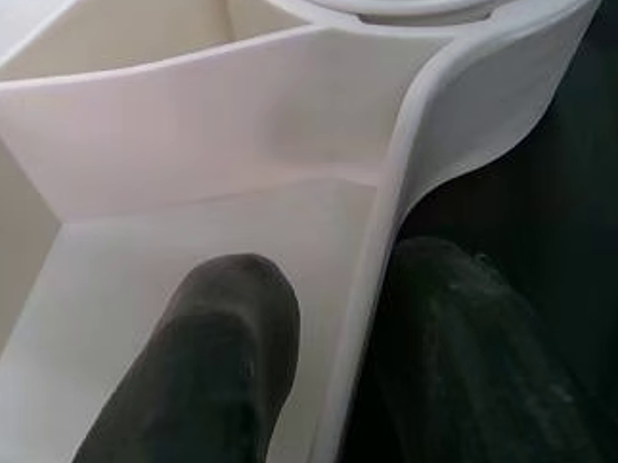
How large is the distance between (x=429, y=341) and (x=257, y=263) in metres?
0.02

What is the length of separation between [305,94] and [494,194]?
39mm

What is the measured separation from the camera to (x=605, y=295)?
4.91 inches

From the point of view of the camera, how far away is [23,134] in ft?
0.42

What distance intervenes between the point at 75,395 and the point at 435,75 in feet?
0.25

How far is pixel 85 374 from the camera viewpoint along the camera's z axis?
0.13m

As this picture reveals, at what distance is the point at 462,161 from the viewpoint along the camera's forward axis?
0.426ft

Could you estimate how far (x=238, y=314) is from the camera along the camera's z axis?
7.3 centimetres

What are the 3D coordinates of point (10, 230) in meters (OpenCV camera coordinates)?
(-0.053, 0.000, 0.134)

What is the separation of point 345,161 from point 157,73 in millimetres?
35

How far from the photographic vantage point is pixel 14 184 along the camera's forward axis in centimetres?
13.3

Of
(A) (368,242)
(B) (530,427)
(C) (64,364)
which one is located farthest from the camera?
(C) (64,364)

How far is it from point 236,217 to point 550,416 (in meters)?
0.08

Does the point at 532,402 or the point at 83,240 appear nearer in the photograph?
the point at 532,402

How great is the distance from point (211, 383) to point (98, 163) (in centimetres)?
7.8

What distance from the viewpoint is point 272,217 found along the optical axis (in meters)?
0.13

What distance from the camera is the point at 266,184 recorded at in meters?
0.14

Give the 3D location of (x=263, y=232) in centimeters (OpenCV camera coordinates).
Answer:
(-0.8, 0.0, 13.3)

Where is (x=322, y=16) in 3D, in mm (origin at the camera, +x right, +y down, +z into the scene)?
(2, -29, 105)

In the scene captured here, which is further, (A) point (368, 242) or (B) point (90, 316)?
(B) point (90, 316)

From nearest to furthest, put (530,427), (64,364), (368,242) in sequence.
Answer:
(530,427) → (368,242) → (64,364)

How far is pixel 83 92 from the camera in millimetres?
118

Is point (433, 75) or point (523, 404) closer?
point (523, 404)
